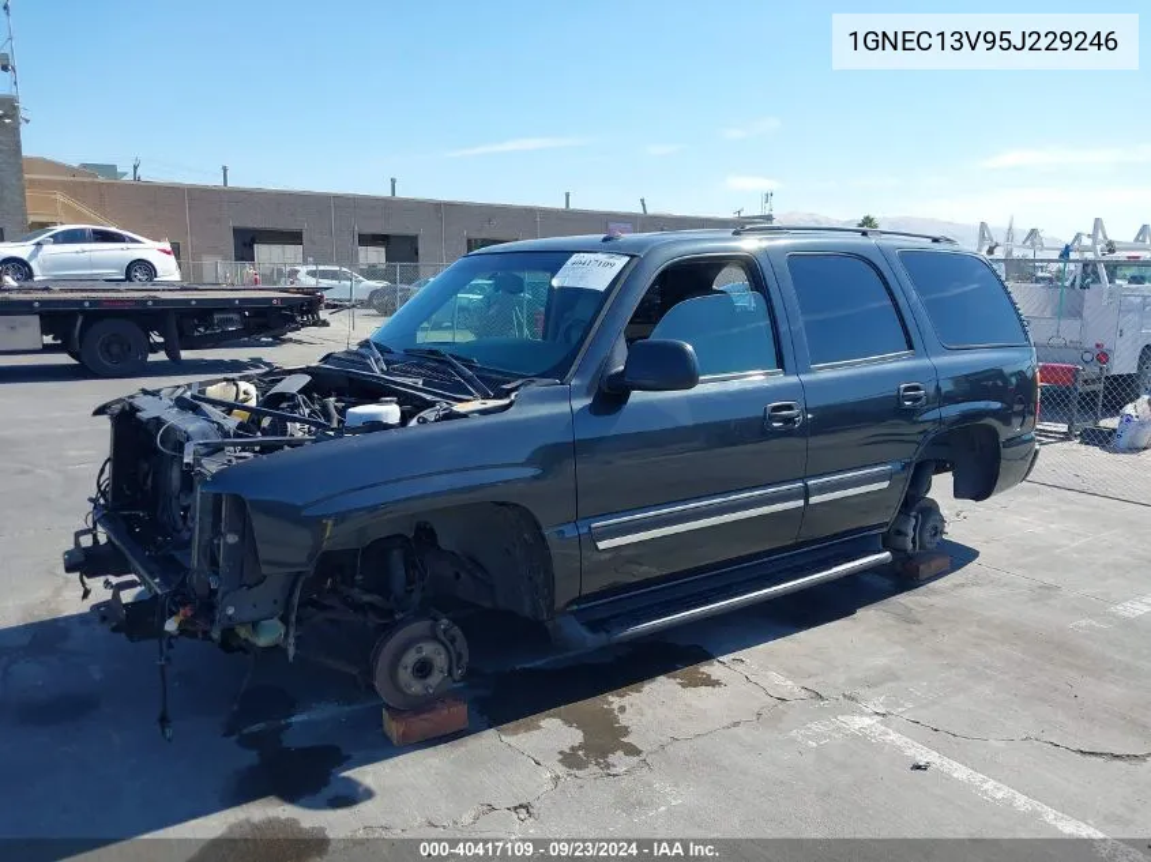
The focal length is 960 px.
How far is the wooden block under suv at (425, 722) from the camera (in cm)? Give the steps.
Endpoints: (383, 728), (469, 715)
Real size ≈ 34.8 cm
Size in the image = √((469 − 383)² + (728 − 715)²) = 87 px
Distance = focal length × real size ÷ size in the image = 960 × 34.8 ÷ 87 = 384.0 cm
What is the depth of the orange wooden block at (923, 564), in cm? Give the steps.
Endpoints: (898, 573), (951, 559)
Real size ≈ 33.6 cm
Size in the image = √((951 − 898)² + (573 − 559)²) = 55 px
Distance = focal length × real size ÷ size in the image = 960 × 33.6 ÷ 55 = 586.5 cm
